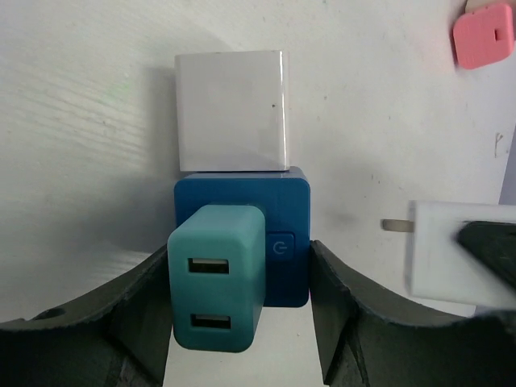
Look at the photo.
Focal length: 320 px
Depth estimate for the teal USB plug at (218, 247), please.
Depth: 10.1 cm.
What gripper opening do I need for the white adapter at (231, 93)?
I'd put it at 5.2 cm.
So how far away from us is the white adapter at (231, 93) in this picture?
Its depth is about 14.4 cm.
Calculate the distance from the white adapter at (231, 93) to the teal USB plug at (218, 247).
approx 7.7 cm
